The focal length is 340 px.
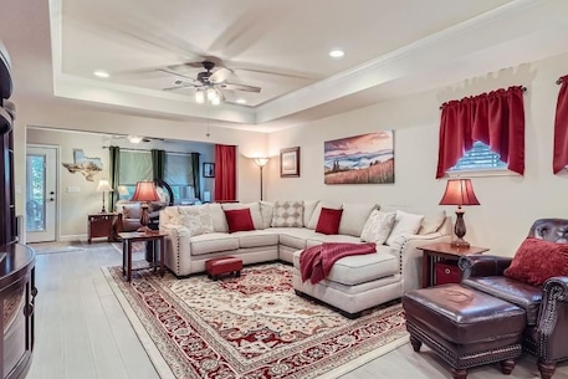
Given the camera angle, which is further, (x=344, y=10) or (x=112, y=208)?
(x=112, y=208)

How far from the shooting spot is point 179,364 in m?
2.46

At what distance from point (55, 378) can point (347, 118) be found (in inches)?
190

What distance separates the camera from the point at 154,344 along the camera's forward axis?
2781 millimetres

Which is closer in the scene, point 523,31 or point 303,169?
point 523,31

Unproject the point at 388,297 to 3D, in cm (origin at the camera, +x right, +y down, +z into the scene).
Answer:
(107, 109, 340)

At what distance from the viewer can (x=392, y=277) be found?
11.3 feet

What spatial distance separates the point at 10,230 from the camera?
2960mm

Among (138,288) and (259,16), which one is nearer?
(259,16)

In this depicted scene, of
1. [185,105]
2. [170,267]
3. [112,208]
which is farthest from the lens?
[112,208]

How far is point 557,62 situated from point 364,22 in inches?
75.8

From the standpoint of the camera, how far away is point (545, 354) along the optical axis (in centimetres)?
206

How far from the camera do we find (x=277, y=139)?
7.54 metres

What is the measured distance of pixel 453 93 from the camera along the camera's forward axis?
4021 millimetres

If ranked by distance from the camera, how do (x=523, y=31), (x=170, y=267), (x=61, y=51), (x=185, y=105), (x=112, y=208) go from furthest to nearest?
(x=112, y=208), (x=185, y=105), (x=170, y=267), (x=61, y=51), (x=523, y=31)

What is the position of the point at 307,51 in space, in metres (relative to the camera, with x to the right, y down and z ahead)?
(0.29, -1.60, 3.95)

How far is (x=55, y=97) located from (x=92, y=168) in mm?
3934

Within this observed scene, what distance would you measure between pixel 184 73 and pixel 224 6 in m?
1.90

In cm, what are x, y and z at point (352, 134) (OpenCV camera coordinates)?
(115, -91, 558)

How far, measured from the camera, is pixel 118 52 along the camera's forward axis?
13.6 ft

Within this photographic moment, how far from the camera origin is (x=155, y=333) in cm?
300

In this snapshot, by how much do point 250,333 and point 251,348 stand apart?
0.26 m

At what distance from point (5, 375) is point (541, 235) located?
3.91 m
